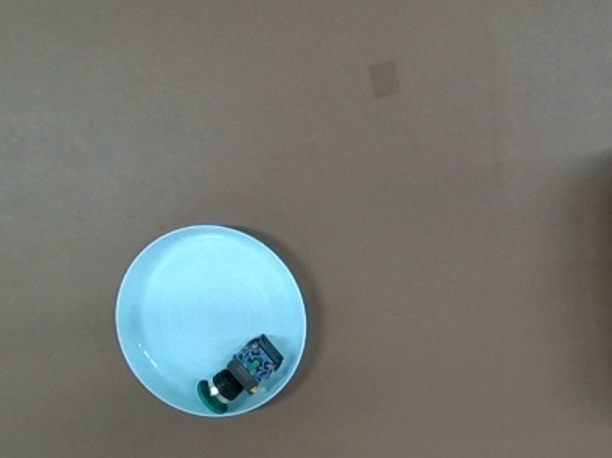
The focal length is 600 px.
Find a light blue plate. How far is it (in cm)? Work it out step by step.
Pixel: (207, 287)
Edges: (142, 252), (280, 390)
Span in the image = sqrt((280 - 142)**2 + (390 - 252)**2) = 195 px
Physical span ~ 18.6 cm
Distance from the camera = focal length * physical span / span in the image = 600 * 18.6 / 195 = 57.2 cm
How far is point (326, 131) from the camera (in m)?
0.56
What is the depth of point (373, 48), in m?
0.55
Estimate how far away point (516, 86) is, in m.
0.54
